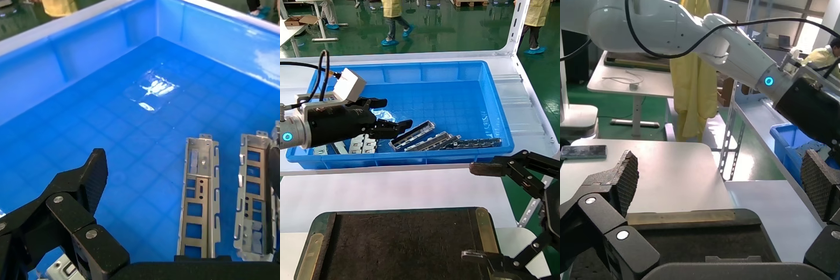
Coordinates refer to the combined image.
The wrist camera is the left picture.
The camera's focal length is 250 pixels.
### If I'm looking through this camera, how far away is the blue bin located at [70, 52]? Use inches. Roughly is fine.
It's 14in away.

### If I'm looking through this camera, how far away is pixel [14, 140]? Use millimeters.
It's about 327mm away.

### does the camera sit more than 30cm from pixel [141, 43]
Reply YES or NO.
YES.

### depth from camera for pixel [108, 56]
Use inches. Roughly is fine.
The camera is 16in from pixel [108, 56].

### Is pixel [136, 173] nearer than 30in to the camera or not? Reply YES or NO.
YES.

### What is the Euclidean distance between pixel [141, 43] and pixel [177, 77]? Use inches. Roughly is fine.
Just about 4in.

